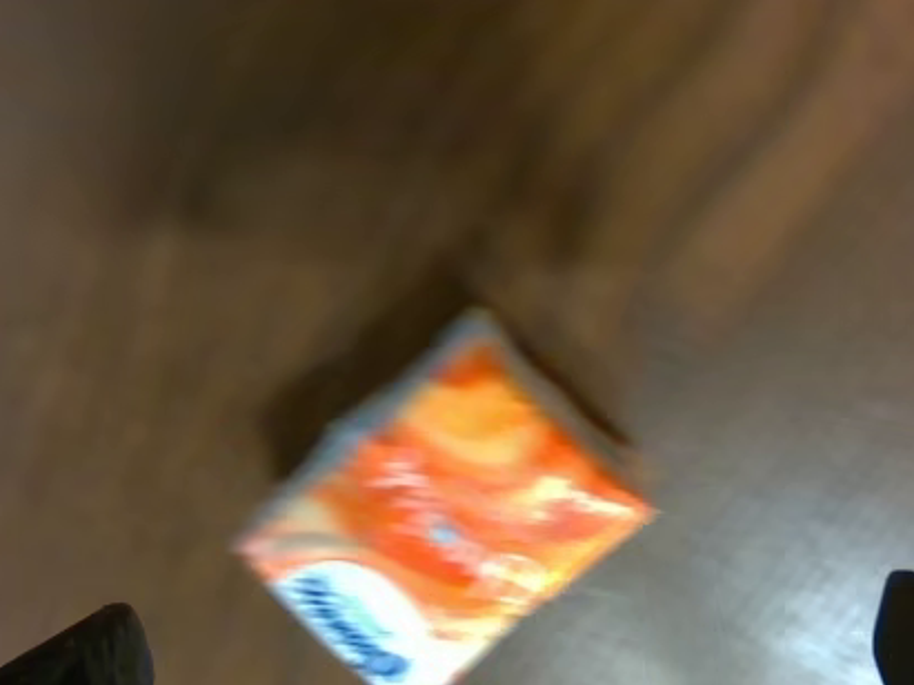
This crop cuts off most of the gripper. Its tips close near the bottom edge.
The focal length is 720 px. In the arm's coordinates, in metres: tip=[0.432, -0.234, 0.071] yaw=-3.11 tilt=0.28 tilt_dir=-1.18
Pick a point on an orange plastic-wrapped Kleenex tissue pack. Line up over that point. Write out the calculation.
Orange plastic-wrapped Kleenex tissue pack: pixel (459, 501)
Where the gripper would land: (520, 521)
Offset right in the image: about -0.012 m
Offset up in the image: about 0.003 m
Image right, in the arm's axes = (cos(yaw), sin(yaw)) = (cos(-3.11), sin(-3.11)) = (-1.000, -0.032)
Image up, in the arm's axes = (-sin(yaw), cos(yaw)) = (0.032, -1.000)
Move = offset right * image right + offset up * image up = -0.012 * (-1.000, -0.032) + 0.003 * (0.032, -1.000) = (0.012, -0.003) m
New position = tip + move = (0.432, -0.234) + (0.012, -0.003) = (0.444, -0.237) m
Length of the move = sqrt(0.012^2 + (-0.003)^2) = 0.012 m
Lined up to begin with (within 0.02 m)? 0.012 < 0.02, so yes
